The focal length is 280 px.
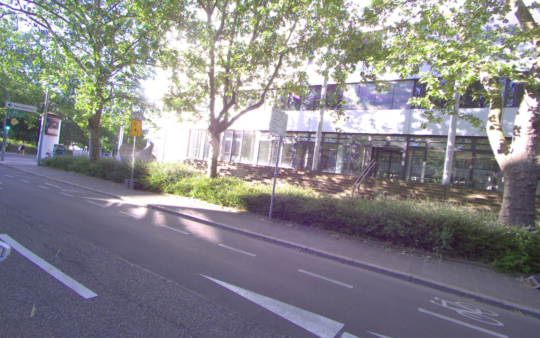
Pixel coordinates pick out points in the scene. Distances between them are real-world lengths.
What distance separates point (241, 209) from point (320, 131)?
393 inches

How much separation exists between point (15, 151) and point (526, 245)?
5098cm

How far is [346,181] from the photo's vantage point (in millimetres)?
16405

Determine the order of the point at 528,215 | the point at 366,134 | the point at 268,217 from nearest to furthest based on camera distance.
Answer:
the point at 528,215 < the point at 268,217 < the point at 366,134

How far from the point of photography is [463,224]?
6.69 meters

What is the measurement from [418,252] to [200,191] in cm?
805

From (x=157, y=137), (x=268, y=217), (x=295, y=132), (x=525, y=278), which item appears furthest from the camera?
(x=157, y=137)

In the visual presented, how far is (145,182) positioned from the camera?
41.8ft

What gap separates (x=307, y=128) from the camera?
23065 mm

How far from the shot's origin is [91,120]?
1674 centimetres

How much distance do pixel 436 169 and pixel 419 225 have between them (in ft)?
158

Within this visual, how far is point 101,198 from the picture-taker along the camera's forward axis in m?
10.3

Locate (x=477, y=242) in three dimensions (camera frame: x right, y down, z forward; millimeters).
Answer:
(4836, 1486, 6493)

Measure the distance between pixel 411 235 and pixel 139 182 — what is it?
11.4 meters

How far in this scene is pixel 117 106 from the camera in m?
19.7

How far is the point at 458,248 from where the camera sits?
6.93 m

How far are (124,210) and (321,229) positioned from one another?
6073mm

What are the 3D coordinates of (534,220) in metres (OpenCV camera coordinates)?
(6.19, 0.99, 6.52)

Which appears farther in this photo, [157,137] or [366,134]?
[157,137]

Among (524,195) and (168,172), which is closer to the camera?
(524,195)

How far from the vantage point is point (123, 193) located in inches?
463

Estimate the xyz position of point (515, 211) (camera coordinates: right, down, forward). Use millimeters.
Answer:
(5877, 796, 6668)

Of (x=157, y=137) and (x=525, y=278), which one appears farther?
(x=157, y=137)
